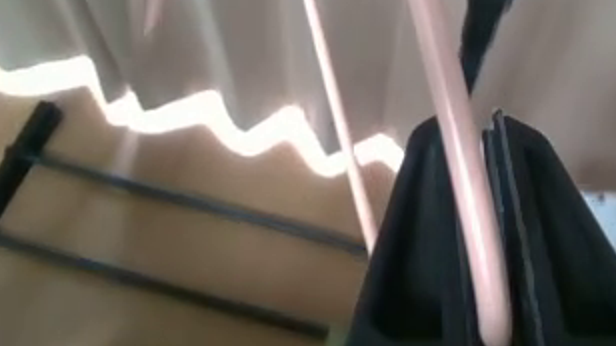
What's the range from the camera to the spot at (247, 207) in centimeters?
Around 116.3 centimeters.

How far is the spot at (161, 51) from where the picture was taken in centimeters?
Maybe 110.5 centimeters.

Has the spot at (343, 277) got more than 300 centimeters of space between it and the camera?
no

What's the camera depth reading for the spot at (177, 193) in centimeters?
Estimated at 117.3 centimeters.

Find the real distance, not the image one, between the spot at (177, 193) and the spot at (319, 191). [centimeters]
Estimated: 24.1 centimeters.

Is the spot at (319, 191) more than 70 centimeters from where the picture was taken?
yes

